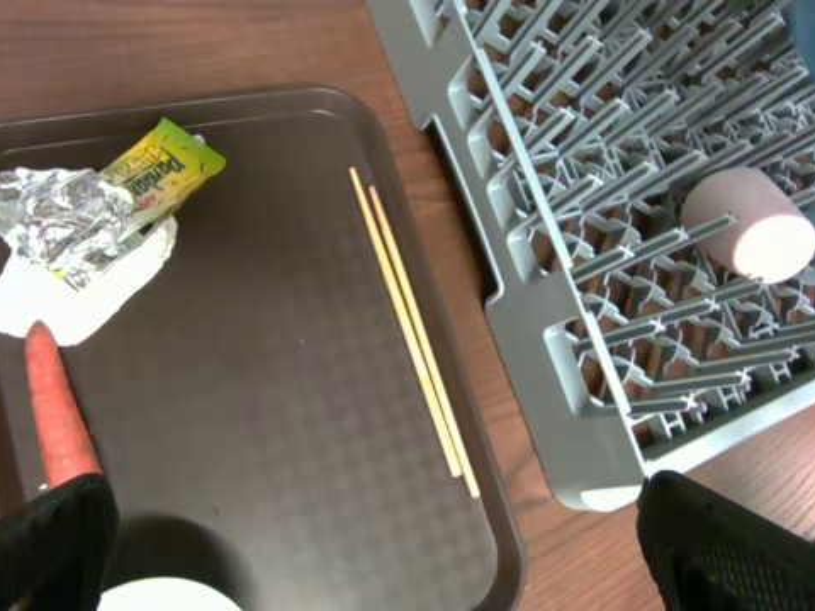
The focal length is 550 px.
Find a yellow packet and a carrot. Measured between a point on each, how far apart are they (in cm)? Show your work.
Yellow packet: pixel (163, 163), depth: about 36.3 cm
Carrot: pixel (58, 426), depth: about 30.9 cm
Difference in the image plane: about 16.7 cm
Depth difference = 36.3 - 30.9 = 5.4 cm
Distance = sqrt(difference in the image plane^2 + depth difference^2) = sqrt(16.7^2 + 5.4^2) = 17.6 cm
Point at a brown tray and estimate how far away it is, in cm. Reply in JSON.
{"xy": [258, 391], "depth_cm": 36.8}
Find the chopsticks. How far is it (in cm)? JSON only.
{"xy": [410, 323], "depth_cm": 40.9}
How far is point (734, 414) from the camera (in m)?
0.444
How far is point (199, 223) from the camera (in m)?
0.383
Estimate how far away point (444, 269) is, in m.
0.431
